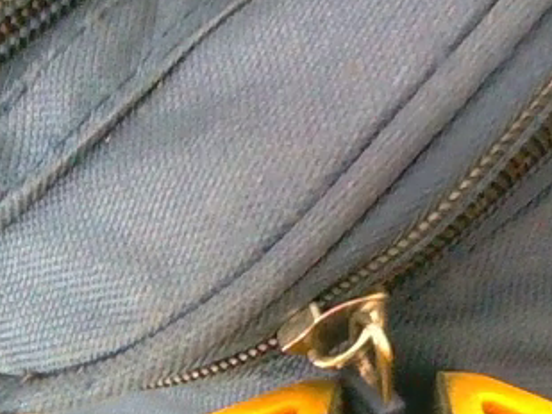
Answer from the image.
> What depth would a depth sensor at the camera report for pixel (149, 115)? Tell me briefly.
About 96 mm from the camera.
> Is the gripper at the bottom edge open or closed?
Open, with a gap between its fingers
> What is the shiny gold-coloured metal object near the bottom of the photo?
It is a zipper slider.
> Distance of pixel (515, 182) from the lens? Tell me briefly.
Around 94 mm.
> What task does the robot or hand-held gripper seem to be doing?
Working a bag's zipper
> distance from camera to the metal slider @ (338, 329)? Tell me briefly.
That's 91 mm.
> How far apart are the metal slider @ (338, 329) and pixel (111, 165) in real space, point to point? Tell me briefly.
Around 37 mm, point to point.
